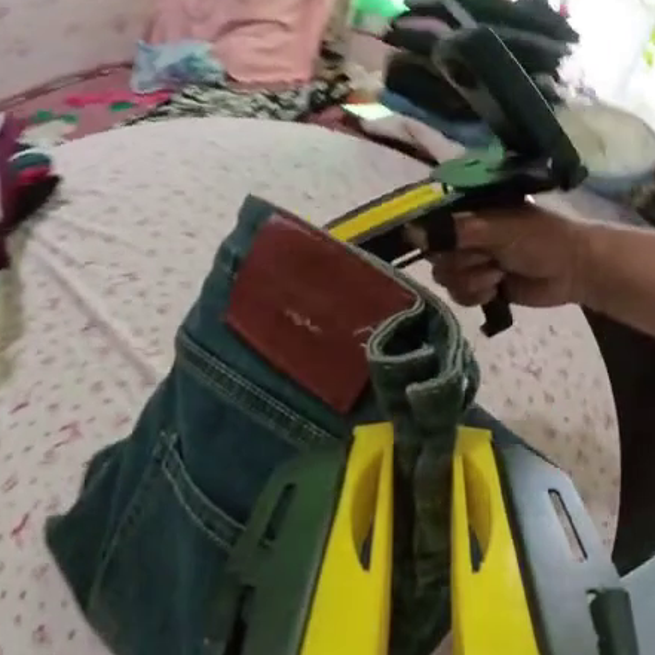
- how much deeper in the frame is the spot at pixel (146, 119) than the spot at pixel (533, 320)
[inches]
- 26.3 inches
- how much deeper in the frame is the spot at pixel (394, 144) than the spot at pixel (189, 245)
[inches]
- 15.8 inches
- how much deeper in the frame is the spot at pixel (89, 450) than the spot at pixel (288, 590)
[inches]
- 13.2 inches
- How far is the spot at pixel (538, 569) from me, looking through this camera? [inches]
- 2.4 inches
